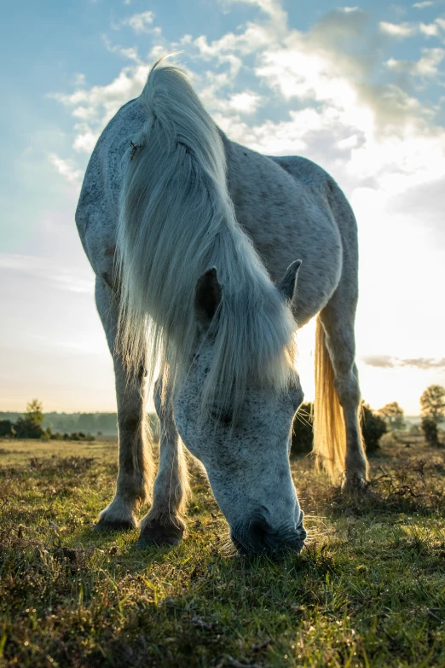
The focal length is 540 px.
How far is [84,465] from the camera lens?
364 inches

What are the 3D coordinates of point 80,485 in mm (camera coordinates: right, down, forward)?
(-1732, 1851, 6547)

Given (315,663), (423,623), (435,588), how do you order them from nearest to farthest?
1. (315,663)
2. (423,623)
3. (435,588)

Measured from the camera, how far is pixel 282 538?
7.97 feet

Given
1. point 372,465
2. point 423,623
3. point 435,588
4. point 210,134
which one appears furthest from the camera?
point 372,465

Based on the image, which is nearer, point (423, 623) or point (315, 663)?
point (315, 663)

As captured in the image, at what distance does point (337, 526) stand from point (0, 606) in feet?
8.77

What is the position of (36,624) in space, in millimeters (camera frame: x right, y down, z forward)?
(-534, 830, 1537)

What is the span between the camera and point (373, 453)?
1333 centimetres

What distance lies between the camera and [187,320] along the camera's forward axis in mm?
2787

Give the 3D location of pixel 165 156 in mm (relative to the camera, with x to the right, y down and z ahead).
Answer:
(-345, -1080, 3268)

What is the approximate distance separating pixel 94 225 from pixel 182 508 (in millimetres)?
2172

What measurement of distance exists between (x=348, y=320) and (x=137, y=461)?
3333mm

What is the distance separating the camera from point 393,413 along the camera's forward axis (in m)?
42.3

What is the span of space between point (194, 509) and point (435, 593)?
2926mm

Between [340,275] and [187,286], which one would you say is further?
[340,275]

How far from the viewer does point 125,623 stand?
5.31 feet

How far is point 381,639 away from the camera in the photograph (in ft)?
5.38

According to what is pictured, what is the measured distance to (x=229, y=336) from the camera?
2510mm

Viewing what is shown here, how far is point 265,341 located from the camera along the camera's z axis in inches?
97.7

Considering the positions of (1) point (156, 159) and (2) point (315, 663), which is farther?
(1) point (156, 159)

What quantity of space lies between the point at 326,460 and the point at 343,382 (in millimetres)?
944

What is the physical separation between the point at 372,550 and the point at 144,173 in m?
2.55
